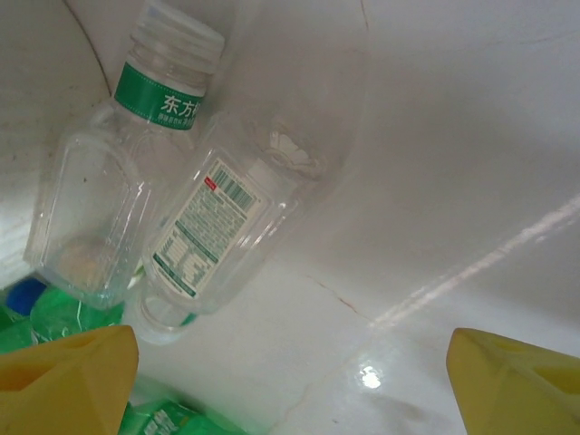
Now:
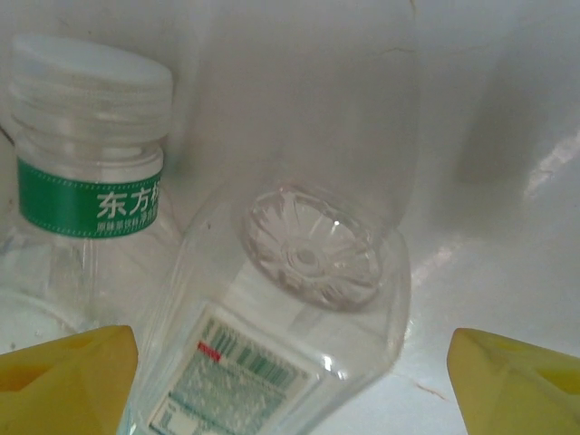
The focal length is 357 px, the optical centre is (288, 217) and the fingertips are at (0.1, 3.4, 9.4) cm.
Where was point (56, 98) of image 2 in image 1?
[159, 31]
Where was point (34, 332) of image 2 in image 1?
[103, 172]
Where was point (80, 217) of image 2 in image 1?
[150, 105]
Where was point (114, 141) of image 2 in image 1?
[183, 65]
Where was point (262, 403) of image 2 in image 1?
[232, 224]
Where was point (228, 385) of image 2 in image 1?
[215, 210]
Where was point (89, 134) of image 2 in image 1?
[170, 56]
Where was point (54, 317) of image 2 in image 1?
[118, 164]
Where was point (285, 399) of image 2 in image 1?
[246, 220]
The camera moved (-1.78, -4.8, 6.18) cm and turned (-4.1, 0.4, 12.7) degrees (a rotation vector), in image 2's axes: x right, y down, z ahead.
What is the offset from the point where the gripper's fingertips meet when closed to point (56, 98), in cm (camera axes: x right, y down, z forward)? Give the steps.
In image 1: (159, 31)
Lens distortion: small
Corrected for the turn = (159, 31) rotated by (4.1, -0.4, -12.7) degrees = (109, 32)
Shift in y = 32 − 98 = -66 px
Pixels from centre = 32 − 217 = -185 px
Depth = (focal length × move down − pixels from centre × move ahead) ÷ shift = (357 × (-4.8) − (-185) × 6.18) ÷ (-66) = (-1713.6 − (-1143.3)) ÷ (-66) = -570.3 ÷ (-66) = 8.6 cm
Right of the camera = (x − centre x) × depth ÷ focal length = (56 − 288) × 8.6 ÷ 357 = -5.6 cm
Down from the camera = (y − centre y) × depth ÷ focal length = (98 − 217) × 8.6 ÷ 357 = -2.9 cm
Offset = (right, down, depth) − fingertips = (-5.6, -2.9, 8.6) − (0.1, 3.4, 9.4) = (-5.7, -6.3, -0.8) cm
Between the fingers? no
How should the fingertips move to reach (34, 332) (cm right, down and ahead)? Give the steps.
In image 1: (103, 172)
Lens distortion: small
Corrected for the turn = (103, 172) rotated by (4.1, -0.4, -12.7) degrees = (90, 189)
Shift in y = 189 − 332 = -143 px
Pixels from centre = 189 − 217 = -28 px
Depth = (focal length × move down − pixels from centre × move ahead) ÷ shift = (357 × (-4.8) − (-28) × 6.18) ÷ (-143) = (-1713.6 − (-173.04)) ÷ (-143) = -1540.56 ÷ (-143) = 10.8 cm
Right of the camera = (x − centre x) × depth ÷ focal length = (34 − 288) × 10.8 ÷ 357 = -7.7 cm
Down from the camera = (y − centre y) × depth ÷ focal length = (332 − 217) × 10.8 ÷ 357 = 3.5 cm
Offset = (right, down, depth) − fingertips = (-7.7, 3.5, 10.8) − (0.1, 3.4, 9.4) = (-7.8, 0.1, 1.4) cm
Between the fingers? no
